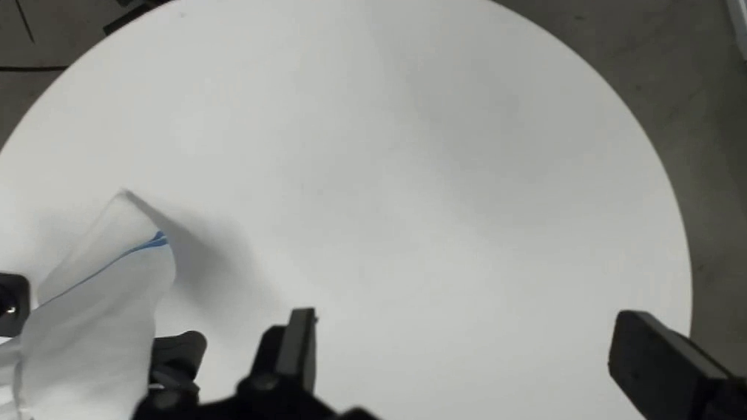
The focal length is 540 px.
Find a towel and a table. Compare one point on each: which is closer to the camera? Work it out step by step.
Towel: pixel (92, 356), depth ≈ 41.5 cm
Table: pixel (402, 162), depth ≈ 61.8 cm
Comparison: 41.5 < 61.8
Closer to the camera: towel
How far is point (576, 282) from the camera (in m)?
0.674
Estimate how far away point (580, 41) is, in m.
1.196
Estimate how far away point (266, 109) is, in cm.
59.6
